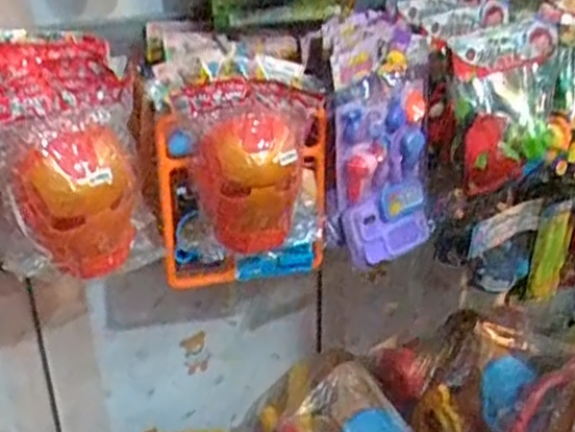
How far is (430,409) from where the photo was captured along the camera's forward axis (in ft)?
5.523

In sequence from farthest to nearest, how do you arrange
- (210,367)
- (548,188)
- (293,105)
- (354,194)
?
(210,367) > (548,188) > (354,194) > (293,105)

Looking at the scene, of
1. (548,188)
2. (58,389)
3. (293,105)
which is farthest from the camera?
(58,389)

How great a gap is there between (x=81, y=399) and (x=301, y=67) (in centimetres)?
84.5

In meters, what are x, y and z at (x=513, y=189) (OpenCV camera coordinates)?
(0.414, -0.049, 1.284)

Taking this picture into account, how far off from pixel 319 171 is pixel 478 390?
0.801m

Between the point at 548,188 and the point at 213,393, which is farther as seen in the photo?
the point at 213,393

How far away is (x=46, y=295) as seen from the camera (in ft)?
4.355

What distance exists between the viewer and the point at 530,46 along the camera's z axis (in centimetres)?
110.4

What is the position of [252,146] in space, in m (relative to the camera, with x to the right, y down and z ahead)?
(-0.050, -0.099, 1.003)

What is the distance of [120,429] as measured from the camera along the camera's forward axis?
153.8 cm

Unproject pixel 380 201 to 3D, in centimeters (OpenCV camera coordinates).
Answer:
(15.7, -2.4, 117.8)

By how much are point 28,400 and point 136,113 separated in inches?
25.52

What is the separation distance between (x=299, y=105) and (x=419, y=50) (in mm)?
232

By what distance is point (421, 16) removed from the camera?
4.006 feet

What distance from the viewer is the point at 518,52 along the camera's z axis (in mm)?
1121

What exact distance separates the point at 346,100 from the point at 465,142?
227 millimetres

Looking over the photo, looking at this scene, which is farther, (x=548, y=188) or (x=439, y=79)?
(x=548, y=188)

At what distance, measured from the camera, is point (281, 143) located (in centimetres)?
102.7

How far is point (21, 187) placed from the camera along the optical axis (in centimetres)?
88.0

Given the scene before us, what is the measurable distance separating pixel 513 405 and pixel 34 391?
3.370 ft

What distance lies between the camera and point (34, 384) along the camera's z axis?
140.4 cm

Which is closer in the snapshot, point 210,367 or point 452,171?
point 452,171
